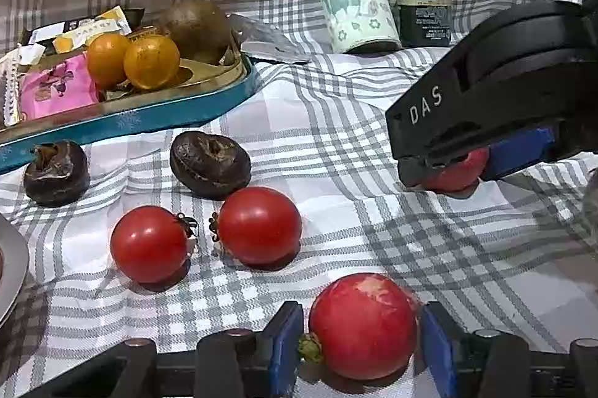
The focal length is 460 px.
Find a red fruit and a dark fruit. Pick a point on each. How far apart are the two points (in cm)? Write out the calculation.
Red fruit: at (363, 318), depth ≈ 13.3 cm
Dark fruit: at (211, 166), depth ≈ 22.6 cm
Difference in the image plane ≈ 9.4 cm
Depth difference = 22.6 - 13.3 = 9.3 cm
Straight-line distance = √(difference in the image plane² + depth difference²) = √(9.4² + 9.3²) = 13.2 cm
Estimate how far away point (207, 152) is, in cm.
22.8
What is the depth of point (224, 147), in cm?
24.0
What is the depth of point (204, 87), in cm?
28.9
